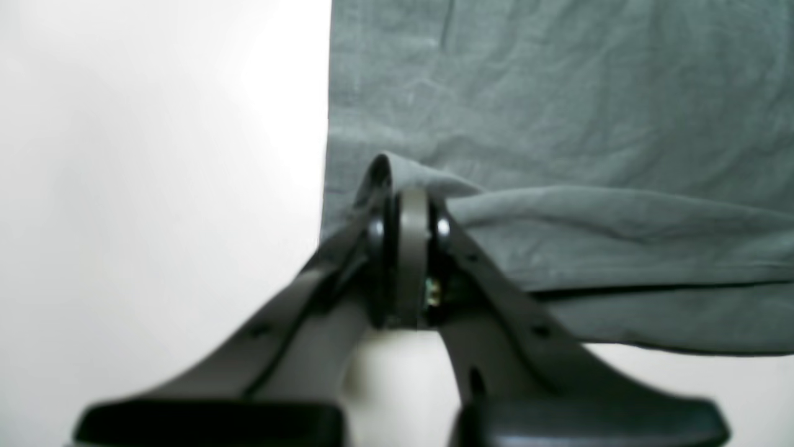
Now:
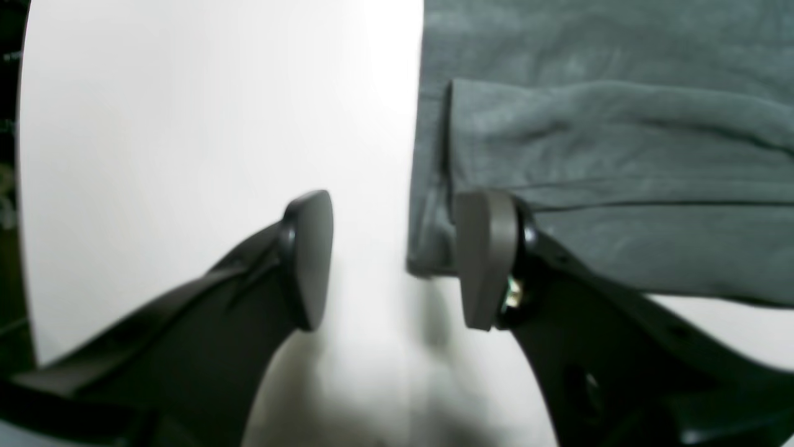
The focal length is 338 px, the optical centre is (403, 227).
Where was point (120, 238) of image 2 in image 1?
[18, 338]
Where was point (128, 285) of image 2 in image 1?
[19, 393]
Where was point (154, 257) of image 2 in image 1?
[59, 359]
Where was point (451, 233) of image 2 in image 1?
hidden
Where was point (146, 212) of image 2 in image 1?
[57, 308]
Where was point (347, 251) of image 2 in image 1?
hidden
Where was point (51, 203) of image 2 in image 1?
out of view
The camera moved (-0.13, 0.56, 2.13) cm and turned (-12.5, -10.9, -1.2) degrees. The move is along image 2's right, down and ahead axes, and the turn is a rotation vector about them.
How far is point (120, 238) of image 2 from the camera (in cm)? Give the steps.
Same point in image 1: (18, 338)
Lens distortion: too large to triangulate
Depth by eye ≈ 19.2 cm
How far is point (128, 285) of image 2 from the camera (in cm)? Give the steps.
Same point in image 1: (19, 393)
Lens distortion: too large to triangulate
Depth by eye ≈ 19.7 cm
